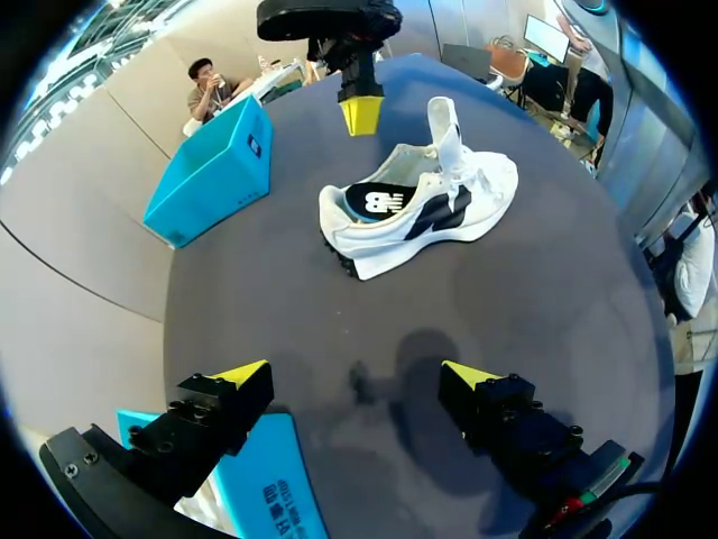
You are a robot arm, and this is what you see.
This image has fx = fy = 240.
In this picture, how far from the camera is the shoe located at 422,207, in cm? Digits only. 22.9
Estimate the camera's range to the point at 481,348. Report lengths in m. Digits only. 0.234
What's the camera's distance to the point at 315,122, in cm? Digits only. 53.4
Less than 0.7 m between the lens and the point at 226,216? Yes.
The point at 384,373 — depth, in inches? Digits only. 10.1
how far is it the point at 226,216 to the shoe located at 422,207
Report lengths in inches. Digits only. 17.1
